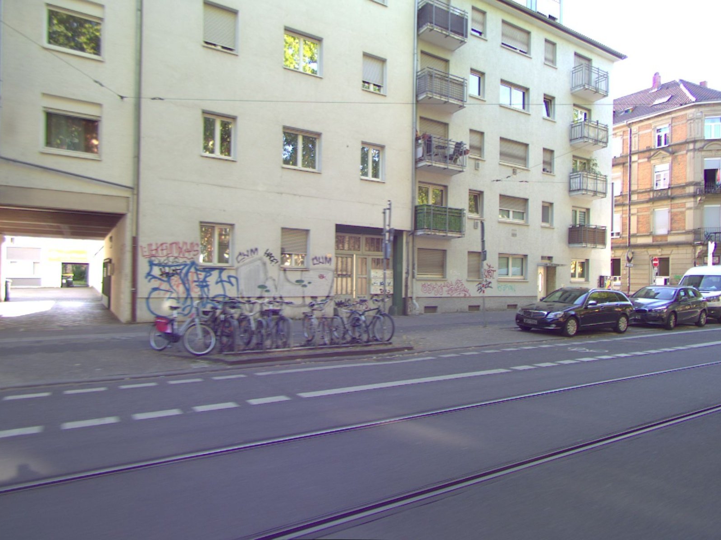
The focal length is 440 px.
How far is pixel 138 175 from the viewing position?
505 inches

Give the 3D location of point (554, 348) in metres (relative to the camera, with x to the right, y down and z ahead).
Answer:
(4.46, 1.76, 10.49)

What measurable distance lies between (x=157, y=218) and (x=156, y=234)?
0.49 meters

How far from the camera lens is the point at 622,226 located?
40.9 metres

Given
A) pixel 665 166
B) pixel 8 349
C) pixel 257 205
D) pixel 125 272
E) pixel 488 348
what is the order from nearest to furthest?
pixel 8 349
pixel 488 348
pixel 125 272
pixel 257 205
pixel 665 166

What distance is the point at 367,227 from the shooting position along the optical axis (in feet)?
58.2

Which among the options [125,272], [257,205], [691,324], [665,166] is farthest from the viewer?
[665,166]

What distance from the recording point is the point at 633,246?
131 feet

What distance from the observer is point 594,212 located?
1037 inches

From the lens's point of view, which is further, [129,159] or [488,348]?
[129,159]

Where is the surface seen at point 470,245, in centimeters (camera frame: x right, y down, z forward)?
(506, -112, 2084)

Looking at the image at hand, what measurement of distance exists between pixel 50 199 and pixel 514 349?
12.6 m

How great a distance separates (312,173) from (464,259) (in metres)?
8.52

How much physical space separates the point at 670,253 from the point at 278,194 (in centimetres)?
3577

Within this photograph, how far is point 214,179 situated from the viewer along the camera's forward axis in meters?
14.1

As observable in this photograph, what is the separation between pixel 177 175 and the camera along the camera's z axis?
44.1ft

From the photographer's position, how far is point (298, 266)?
15.8 metres

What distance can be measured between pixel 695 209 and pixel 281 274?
3627 cm

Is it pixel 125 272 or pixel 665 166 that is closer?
pixel 125 272

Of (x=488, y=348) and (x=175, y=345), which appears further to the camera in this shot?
(x=488, y=348)

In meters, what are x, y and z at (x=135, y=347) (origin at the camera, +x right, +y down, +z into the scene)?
(-4.68, 1.54, 8.97)

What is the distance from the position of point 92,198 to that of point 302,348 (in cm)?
793

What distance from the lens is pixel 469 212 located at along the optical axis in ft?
68.8
